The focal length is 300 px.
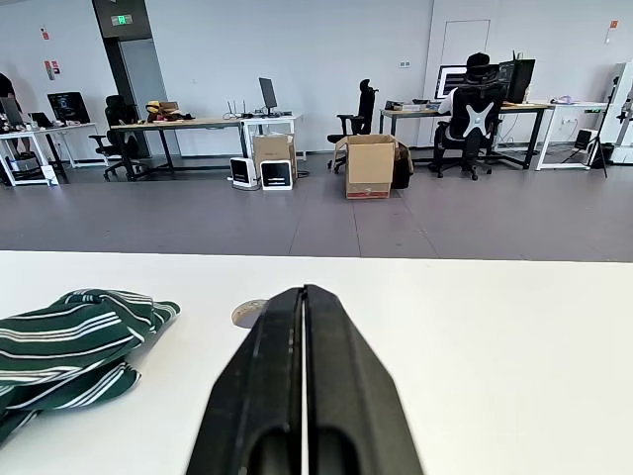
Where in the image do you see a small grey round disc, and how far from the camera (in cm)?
(248, 313), 37.2 cm

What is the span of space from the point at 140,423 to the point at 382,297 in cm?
28.2

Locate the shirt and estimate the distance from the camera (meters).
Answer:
(69, 342), 0.285 meters

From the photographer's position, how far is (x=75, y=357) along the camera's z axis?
271 millimetres

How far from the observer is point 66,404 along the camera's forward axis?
250mm

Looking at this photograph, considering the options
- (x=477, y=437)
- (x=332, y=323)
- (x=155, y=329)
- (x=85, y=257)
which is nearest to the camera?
(x=332, y=323)

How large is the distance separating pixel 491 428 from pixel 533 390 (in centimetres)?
6.3

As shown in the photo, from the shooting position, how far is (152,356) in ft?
1.04

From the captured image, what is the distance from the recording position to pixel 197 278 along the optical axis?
0.45 meters

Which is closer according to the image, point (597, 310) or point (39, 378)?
point (39, 378)

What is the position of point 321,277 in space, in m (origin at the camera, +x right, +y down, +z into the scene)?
(0.010, 0.029, 0.431)

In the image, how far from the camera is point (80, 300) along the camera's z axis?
1.065ft

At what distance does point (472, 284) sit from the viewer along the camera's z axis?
1.312 feet

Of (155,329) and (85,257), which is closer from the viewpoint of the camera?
(155,329)

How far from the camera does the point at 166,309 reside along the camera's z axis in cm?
35.6

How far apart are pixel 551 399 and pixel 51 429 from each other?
1.389ft

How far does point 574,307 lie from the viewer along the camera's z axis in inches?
14.03

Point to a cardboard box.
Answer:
[369, 167]

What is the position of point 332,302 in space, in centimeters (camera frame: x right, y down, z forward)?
(0.5, 1.2, 8.1)

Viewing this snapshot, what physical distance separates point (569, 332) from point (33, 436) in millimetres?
516
